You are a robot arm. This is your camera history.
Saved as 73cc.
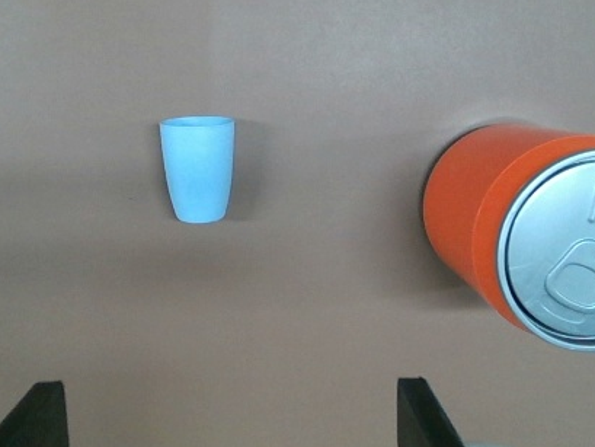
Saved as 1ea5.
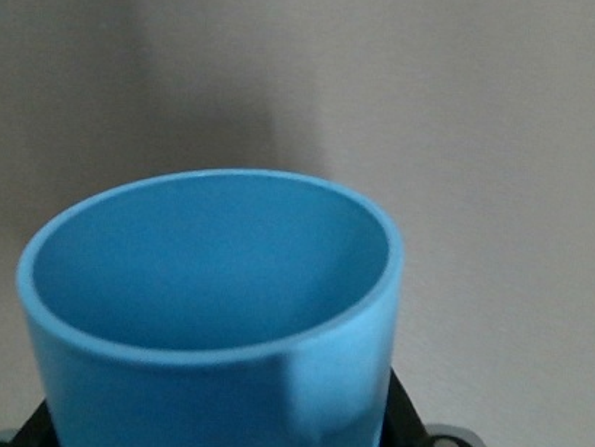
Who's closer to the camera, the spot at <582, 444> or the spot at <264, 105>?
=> Between the spot at <582, 444> and the spot at <264, 105>, the lens is nearest to the spot at <264, 105>.
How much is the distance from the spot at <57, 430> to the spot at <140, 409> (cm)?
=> In the real scene, the spot at <57, 430> and the spot at <140, 409> are separated by 3.0 centimeters, point to point.
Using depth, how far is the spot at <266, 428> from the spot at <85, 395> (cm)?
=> As the crow flies, the spot at <266, 428> to the spot at <85, 395> is 3.3 centimeters.
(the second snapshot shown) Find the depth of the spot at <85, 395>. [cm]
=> The spot at <85, 395> has a depth from the camera of 10.1 centimeters.
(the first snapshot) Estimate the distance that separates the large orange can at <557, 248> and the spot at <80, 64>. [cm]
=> As the crow flies, the large orange can at <557, 248> to the spot at <80, 64> is 50.7 centimeters.
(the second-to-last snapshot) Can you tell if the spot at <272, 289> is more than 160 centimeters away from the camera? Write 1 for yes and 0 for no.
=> 0
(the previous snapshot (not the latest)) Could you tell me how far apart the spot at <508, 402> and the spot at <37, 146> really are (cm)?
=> As the crow flies, the spot at <508, 402> to the spot at <37, 146> is 63.5 centimeters.
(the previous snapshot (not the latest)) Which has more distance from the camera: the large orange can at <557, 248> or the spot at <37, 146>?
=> Between the spot at <37, 146> and the large orange can at <557, 248>, the object deeper in the scene is the spot at <37, 146>.
